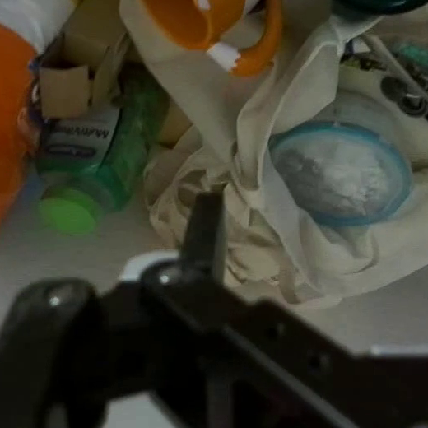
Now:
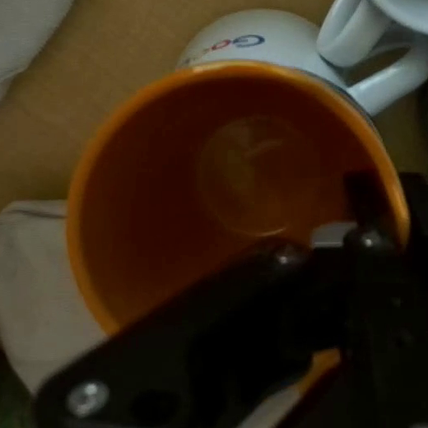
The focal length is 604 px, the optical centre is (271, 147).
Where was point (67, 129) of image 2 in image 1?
out of view
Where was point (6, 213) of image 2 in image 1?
out of view
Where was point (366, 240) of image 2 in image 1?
on the gripper
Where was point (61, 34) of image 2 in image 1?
out of view
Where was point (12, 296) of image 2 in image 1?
[137, 26]
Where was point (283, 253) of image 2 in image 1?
on the gripper
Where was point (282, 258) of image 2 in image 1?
on the gripper
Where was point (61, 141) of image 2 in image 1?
out of view
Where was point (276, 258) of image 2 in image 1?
on the gripper
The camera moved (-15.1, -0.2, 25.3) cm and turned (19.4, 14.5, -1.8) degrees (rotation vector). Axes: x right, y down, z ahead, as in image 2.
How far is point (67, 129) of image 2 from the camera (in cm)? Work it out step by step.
In image 1: out of view, so can't triangulate
Depth ≈ 30.1 cm
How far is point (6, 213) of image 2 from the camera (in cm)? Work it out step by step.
In image 1: out of view, so can't triangulate
Depth ≈ 28.8 cm
